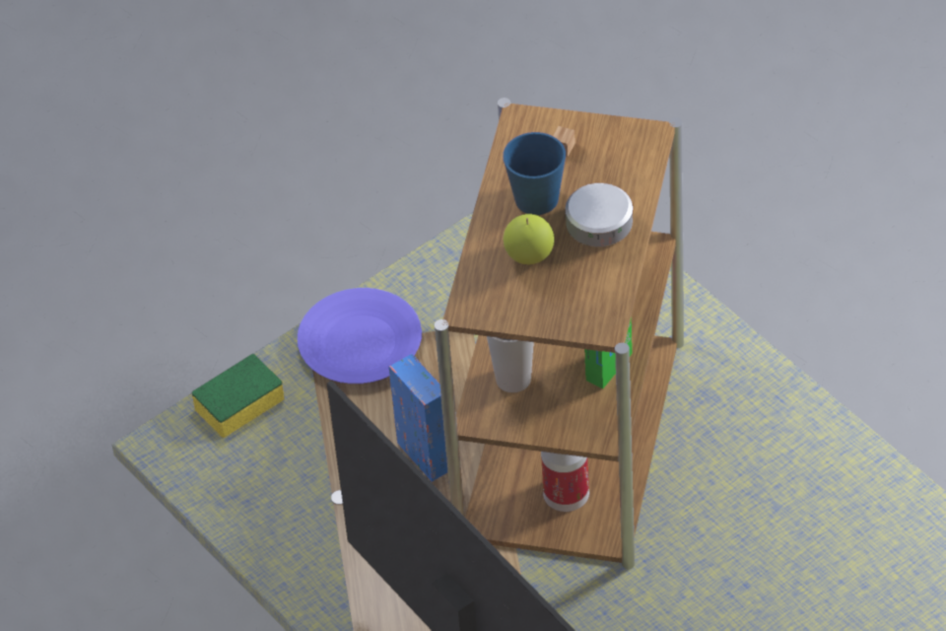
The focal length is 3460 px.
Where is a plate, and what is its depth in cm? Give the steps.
Position in the image: (358, 334)
Edge pixels: (298, 335), (421, 335)
Size in the image = 421 - 298 = 123 px
True size ≈ 17.5 cm
Distance from the camera = focal length · true size / size in the image = 3460 · 17.5 / 123 = 492.3 cm
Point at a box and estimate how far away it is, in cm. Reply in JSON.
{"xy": [419, 416], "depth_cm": 465.6}
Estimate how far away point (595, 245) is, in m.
4.40
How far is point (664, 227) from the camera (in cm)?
587.7
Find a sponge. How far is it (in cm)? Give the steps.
Position in the image: (237, 395)
Edge pixels: (203, 417), (273, 373)
Size in the image = √((273 - 203)² + (417 - 373)²) = 83 px
True size ≈ 11.6 cm
Distance from the camera = focal length · true size / size in the image = 3460 · 11.6 / 83 = 483.6 cm
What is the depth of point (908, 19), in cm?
616.8
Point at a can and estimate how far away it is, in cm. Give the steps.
Position in the image: (598, 215)
Edge pixels: (566, 215), (632, 215)
Size in the image = 632 - 566 = 66 px
True size ≈ 8.4 cm
Distance from the camera = focal length · true size / size in the image = 3460 · 8.4 / 66 = 440.4 cm
